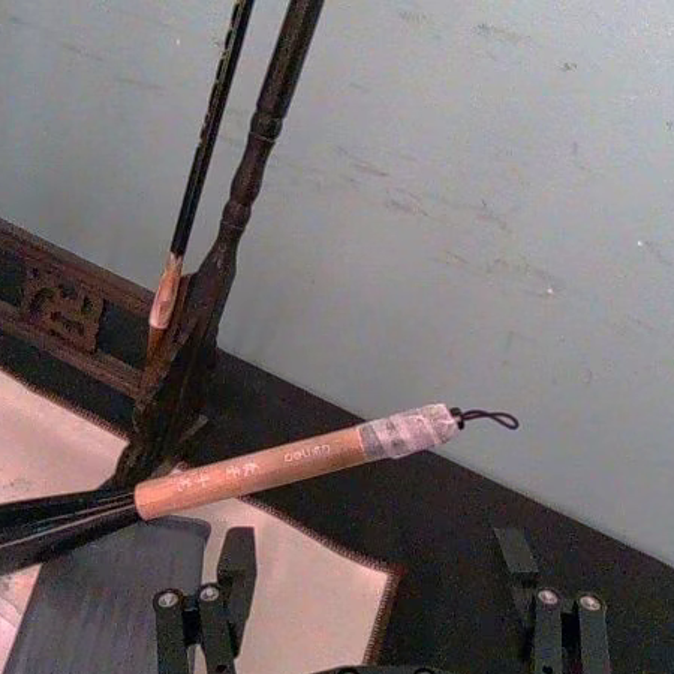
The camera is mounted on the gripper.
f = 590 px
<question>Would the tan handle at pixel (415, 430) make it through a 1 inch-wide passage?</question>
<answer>yes</answer>
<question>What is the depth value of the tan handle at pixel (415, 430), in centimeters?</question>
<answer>20.2 centimeters</answer>
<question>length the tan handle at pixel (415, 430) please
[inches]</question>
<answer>4.6 inches</answer>
